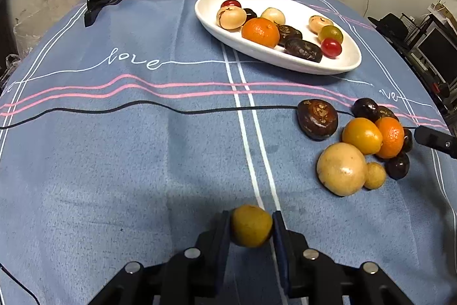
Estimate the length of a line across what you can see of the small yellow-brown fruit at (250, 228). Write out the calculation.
Real size ≈ 2.5 cm
Edges: (249, 248), (253, 204)
Size in the image = √((253 − 249)² + (248 − 204)²) = 44 px
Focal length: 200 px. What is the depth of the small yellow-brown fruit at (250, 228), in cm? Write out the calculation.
Distance from the camera = focal length × real size / size in the image = 200 × 2.5 / 44 = 11.4 cm
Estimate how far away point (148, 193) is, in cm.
12.2
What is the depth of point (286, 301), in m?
0.111
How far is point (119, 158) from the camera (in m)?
0.126
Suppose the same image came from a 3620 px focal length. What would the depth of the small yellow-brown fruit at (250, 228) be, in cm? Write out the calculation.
Distance from the camera = focal length × real size / size in the image = 3620 × 2.5 / 44 = 205.7 cm
